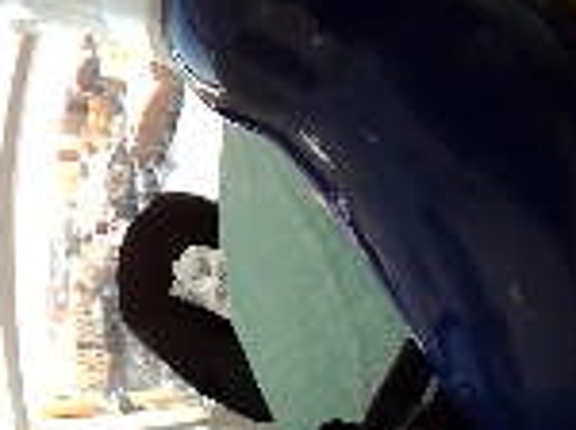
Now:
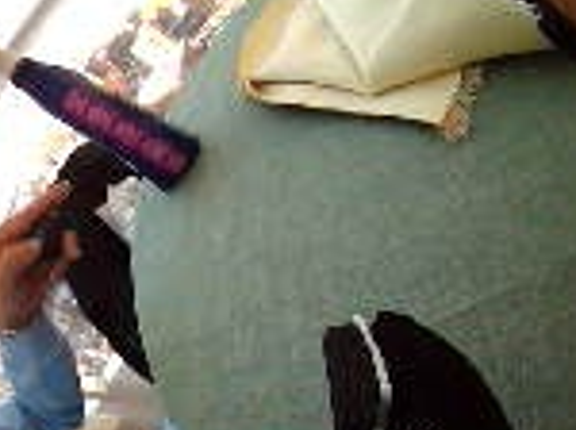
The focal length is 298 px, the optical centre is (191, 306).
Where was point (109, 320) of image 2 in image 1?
[219, 388]
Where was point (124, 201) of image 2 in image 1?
[194, 271]
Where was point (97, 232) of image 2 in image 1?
[178, 308]
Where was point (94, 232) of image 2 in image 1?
[174, 308]
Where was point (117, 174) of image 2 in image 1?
[178, 246]
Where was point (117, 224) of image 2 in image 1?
[195, 298]
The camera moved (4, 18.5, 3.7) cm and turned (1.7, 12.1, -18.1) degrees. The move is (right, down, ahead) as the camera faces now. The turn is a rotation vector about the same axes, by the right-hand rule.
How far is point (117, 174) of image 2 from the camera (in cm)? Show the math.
Match in image 1: (178, 246)
Lens distortion: too large to triangulate
Estimated depth ≈ 75.7 cm
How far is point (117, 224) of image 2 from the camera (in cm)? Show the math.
Match in image 1: (195, 298)
Lens distortion: small
Without the rotation = (195, 298) rotated by (-1.7, -12.1, 18.1) degrees = (133, 298)
Shift in y = 298 − 224 = 74 px
Pixels from centre = 298 − 306 = -8 px
Depth = (focal length × move down − pixels from centre × move ahead) ÷ shift = (298 × 18.5 − (-8) × 3.7) ÷ 74 = (5513 − (-29.6)) ÷ 74 = 5542.6 ÷ 74 = 74.9 cm
